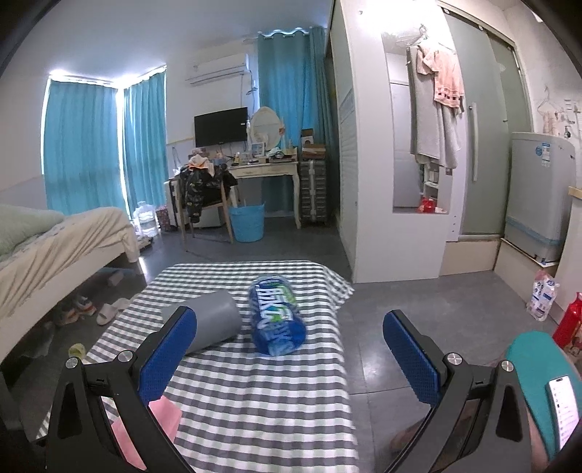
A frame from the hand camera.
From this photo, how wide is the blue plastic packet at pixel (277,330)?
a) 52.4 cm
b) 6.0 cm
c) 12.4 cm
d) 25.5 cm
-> b
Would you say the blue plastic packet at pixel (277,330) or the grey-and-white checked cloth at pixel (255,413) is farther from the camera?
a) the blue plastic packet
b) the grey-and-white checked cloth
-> a
